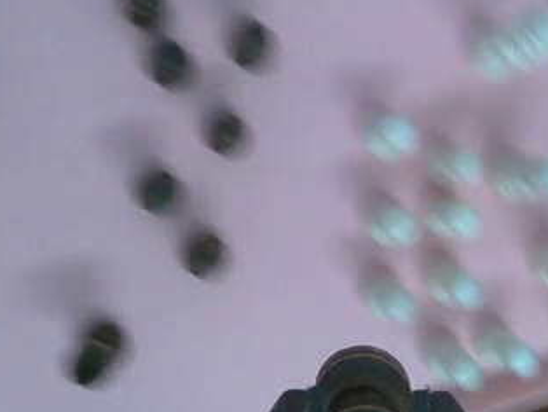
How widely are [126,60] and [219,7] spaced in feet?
0.125

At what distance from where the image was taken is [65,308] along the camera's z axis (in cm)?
24.9

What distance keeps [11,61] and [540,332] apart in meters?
0.221

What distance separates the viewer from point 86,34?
0.248m

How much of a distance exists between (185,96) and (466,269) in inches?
4.92

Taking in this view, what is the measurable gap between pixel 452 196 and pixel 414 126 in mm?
31

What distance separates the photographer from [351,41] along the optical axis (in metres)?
0.256

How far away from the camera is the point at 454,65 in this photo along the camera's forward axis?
0.259 metres

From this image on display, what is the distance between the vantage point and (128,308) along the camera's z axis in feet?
0.821

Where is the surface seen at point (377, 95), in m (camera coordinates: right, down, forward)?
(0.040, -0.042, 0.257)

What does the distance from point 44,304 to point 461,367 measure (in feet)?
0.493

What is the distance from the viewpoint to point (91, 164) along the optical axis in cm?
24.9

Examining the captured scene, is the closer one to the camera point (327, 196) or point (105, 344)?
point (105, 344)

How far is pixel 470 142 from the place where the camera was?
26.0 centimetres

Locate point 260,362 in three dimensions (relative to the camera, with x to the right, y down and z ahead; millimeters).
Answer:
(-4, 57, 255)

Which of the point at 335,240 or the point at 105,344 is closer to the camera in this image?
the point at 105,344

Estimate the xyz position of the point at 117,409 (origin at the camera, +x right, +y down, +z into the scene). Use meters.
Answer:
(-0.054, 0.071, 0.251)

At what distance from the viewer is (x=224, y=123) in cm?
24.9

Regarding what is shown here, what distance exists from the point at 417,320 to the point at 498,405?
0.144 ft

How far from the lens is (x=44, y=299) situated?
0.813 ft

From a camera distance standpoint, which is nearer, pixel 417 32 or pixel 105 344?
pixel 105 344
